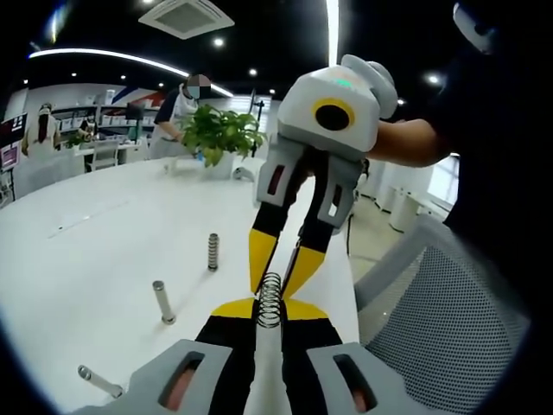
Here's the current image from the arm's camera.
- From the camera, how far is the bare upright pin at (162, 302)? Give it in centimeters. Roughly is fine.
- Around 14 cm.
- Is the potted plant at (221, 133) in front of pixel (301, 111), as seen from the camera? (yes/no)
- no
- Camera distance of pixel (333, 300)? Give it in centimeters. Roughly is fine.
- 23 cm, roughly.
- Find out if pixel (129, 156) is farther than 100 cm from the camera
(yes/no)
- yes
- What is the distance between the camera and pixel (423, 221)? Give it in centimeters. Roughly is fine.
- 20 cm.
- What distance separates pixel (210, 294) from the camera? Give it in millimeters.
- I'd say 206 mm.
